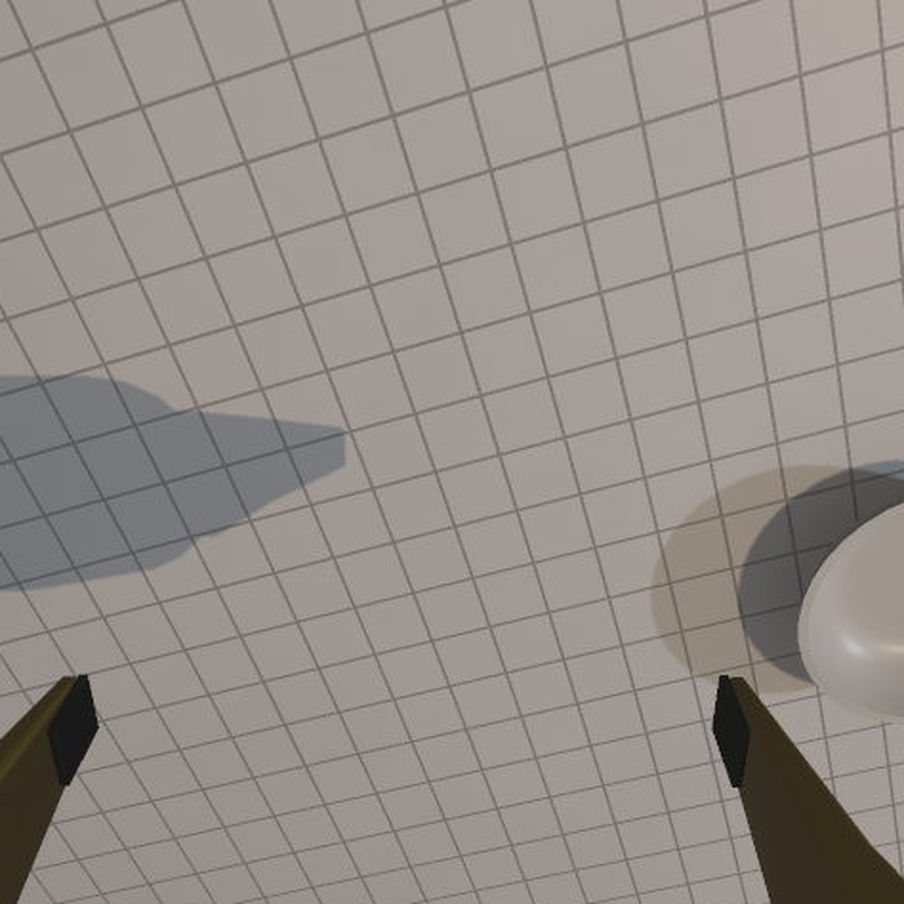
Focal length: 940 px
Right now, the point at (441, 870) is 24.0 cm from the gripper tips.
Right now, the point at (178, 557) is 16.5 cm from the gripper tips.
